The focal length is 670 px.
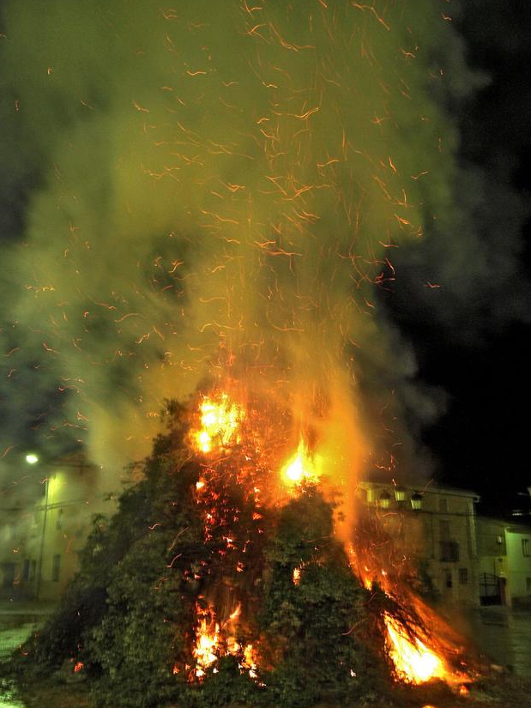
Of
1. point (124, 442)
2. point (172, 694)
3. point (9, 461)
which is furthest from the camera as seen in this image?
point (9, 461)

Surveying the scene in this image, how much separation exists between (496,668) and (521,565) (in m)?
29.9

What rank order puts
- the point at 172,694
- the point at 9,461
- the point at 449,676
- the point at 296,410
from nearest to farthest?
1. the point at 172,694
2. the point at 449,676
3. the point at 296,410
4. the point at 9,461

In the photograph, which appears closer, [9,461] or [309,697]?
[309,697]

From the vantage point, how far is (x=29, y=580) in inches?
1244

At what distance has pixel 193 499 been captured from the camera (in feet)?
34.2

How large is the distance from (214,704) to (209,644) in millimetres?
1257

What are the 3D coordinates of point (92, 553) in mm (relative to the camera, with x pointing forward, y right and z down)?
(10813, -2837, 3267)

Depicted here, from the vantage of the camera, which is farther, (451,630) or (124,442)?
(124,442)

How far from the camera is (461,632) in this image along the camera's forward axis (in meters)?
12.2

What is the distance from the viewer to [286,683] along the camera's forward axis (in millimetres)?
8804

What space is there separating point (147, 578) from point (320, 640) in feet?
8.58

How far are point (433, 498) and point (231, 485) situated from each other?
25.3 m

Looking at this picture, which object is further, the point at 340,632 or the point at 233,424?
the point at 233,424

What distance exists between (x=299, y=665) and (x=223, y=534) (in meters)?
2.20

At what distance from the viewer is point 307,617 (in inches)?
376

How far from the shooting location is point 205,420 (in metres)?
11.5

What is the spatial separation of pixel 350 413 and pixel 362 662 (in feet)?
18.0

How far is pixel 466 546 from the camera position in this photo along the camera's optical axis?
34229mm

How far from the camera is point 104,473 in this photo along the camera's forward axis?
15938 mm

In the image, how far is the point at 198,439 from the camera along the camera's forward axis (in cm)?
1123

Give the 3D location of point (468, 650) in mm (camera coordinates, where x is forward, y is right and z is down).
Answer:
(11586, 3509, 5125)

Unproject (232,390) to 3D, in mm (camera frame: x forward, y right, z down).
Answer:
(12270, -603, 675)
